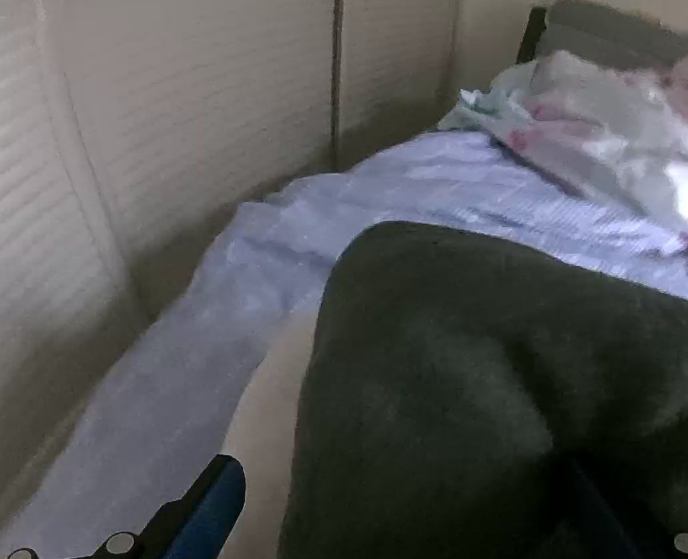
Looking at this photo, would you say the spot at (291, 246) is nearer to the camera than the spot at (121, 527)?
no

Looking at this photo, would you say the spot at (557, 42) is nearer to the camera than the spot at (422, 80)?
yes

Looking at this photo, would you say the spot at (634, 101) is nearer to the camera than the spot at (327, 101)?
yes

